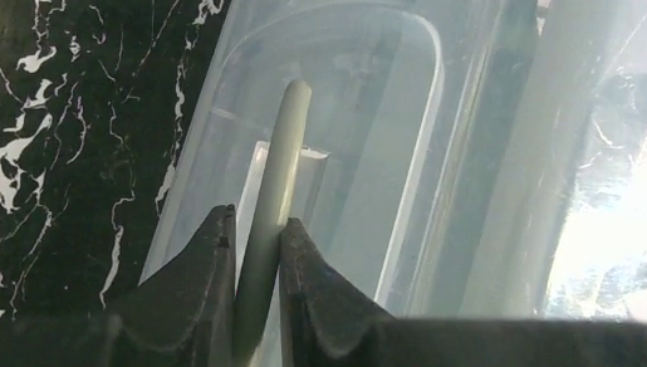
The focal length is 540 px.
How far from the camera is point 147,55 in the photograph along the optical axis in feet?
1.09

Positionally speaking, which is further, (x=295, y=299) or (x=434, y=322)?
(x=295, y=299)

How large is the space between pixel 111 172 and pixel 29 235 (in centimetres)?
6.3

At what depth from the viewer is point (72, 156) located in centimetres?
30.9

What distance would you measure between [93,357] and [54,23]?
287 millimetres

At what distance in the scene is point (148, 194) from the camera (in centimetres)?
37.1

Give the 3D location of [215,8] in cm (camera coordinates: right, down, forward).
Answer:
(-7.7, -12.3, 37.1)

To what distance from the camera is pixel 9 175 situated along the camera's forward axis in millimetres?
278

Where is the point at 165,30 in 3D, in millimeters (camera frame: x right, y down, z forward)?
(-103, -99, 338)

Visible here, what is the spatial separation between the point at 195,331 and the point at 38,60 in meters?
0.26

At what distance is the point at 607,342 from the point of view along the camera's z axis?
3.6 centimetres

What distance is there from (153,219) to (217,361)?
0.31 meters

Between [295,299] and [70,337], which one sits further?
[295,299]

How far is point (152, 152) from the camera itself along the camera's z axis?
36.2 cm

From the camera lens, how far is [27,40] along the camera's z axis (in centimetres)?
26.3

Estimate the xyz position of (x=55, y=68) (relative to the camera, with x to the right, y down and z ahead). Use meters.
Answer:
(-0.148, -0.063, 0.282)

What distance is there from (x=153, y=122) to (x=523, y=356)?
0.35m

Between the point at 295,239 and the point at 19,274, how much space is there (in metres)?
0.26

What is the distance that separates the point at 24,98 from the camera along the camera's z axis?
0.27 meters

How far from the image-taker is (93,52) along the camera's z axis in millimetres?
298
